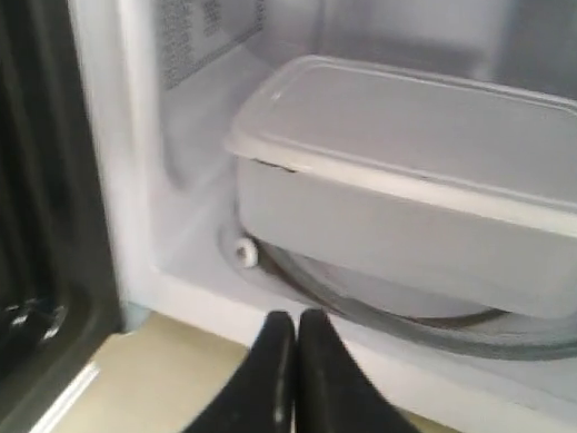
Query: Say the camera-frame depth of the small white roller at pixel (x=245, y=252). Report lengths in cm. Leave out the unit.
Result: 29.7
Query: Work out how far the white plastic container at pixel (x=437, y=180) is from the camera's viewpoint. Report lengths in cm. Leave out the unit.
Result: 24.0
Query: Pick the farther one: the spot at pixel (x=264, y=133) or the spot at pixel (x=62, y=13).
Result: spot at pixel (x=264, y=133)
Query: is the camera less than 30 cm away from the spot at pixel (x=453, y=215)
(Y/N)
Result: Y.
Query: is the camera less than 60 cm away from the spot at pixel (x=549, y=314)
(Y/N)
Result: Y.
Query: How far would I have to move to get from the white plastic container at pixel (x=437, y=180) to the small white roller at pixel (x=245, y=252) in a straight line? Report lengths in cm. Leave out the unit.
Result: 11.2
